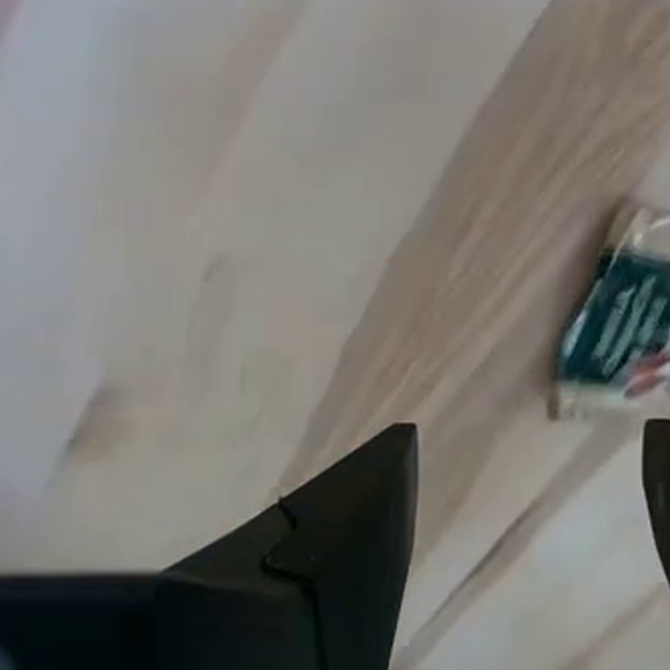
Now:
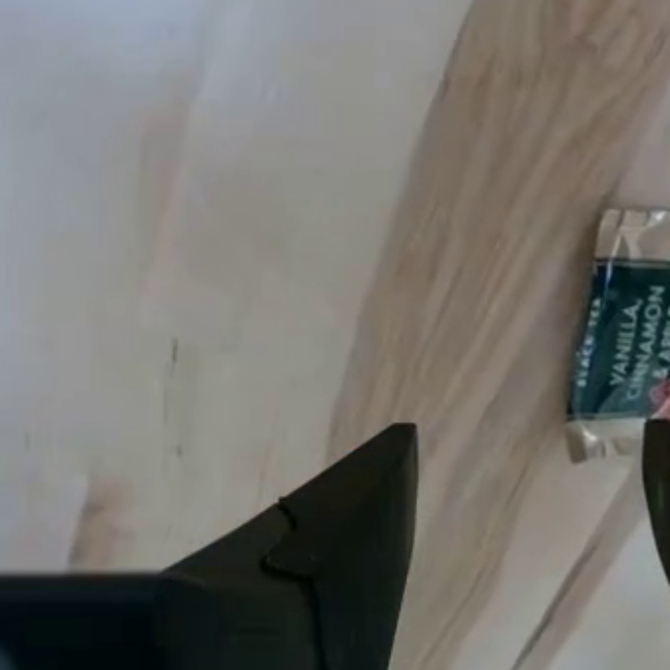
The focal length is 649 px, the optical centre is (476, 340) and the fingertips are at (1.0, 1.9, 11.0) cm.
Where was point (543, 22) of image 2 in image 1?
[605, 34]
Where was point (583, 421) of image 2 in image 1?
[563, 387]
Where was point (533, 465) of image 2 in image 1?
[510, 419]
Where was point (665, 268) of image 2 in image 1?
[659, 265]
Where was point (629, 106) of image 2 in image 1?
[661, 118]
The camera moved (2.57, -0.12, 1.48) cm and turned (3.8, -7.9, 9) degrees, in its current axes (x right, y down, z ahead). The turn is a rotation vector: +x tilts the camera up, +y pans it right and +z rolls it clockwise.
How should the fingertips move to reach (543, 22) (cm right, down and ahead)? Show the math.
Match in image 1: (605, 34)
Lens distortion: small
With the camera's turn undone = (605, 34) rotated by (-3.8, 7.9, -9) degrees = (648, 53)
Parallax in x = 648 − 543 = 105 px
Pixels from centre = 648 − 476 = 172 px
Depth = (focal length × move right − pixels from centre × move ahead) / parallax = (649 × 2.57 − 172 × 1.48) / 105 = (1667.93 − 254.56) / 105 = 1413.37 / 105 = 13.5 cm
Right of the camera = (x − centre x) × depth / focal length = (543 − 476) × 13.5 / 649 = 1.4 cm
Down from the camera = (y − centre y) × depth / focal length = (22 − 340) × 13.5 / 649 = -6.6 cm
Offset = (right, down, depth) − fingertips = (1.4, -6.6, 13.5) − (1.0, 1.9, 11.0) = (0.4, -8.5, 2.5) cm
Between the fingers? no
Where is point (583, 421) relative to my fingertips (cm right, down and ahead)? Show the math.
Match in image 1: (563, 387)
Lens distortion: small
With the camera's turn undone = (563, 387) rotated by (-3.8, 7.9, -9) degrees = (667, 411)
Parallax in x = 667 − 583 = 84 px
Pixels from centre = 667 − 476 = 191 px
Depth = (focal length × move right − pixels from centre × move ahead) / parallax = (649 × 2.57 − 191 × 1.48) / 84 = (1667.93 − 282.68) / 84 = 1385.25 / 84 = 16.5 cm
Right of the camera = (x − centre x) × depth / focal length = (583 − 476) × 16.5 / 649 = 2.7 cm
Down from the camera = (y − centre y) × depth / focal length = (421 − 340) × 16.5 / 649 = 2.1 cm
Offset = (right, down, depth) − fingertips = (2.7, 2.1, 16.5) − (1.0, 1.9, 11.0) = (1.7, 0.2, 5.5) cm
Between the fingers? no
